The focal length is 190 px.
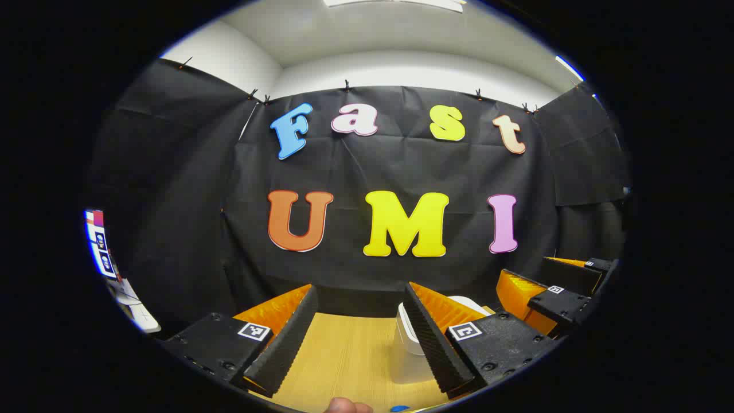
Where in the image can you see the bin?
(408,338)

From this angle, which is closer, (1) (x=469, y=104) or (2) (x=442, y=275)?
(2) (x=442, y=275)

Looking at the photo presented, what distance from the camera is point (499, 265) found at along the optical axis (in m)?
0.61

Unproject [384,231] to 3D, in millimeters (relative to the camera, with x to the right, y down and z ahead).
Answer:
(69, 91, 689)

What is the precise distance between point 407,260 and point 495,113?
1.05 meters

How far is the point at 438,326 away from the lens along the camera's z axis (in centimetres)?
6.8

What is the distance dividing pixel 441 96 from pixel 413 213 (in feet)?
2.53

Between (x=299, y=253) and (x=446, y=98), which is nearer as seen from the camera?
(x=299, y=253)

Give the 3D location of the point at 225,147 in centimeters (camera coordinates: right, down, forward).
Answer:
(-63.8, -32.4, 59.9)

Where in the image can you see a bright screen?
[98, 244]

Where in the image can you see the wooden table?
(344, 355)

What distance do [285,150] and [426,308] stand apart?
0.84m

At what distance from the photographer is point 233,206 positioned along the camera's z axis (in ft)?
2.11

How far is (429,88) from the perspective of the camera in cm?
77.9

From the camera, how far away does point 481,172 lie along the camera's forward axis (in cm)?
69.8

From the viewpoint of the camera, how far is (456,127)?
737 millimetres

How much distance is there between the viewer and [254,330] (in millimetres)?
51

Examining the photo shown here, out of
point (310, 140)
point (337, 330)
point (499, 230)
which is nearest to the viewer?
point (337, 330)

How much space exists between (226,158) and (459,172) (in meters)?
1.05

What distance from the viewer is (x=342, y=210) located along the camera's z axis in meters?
0.70
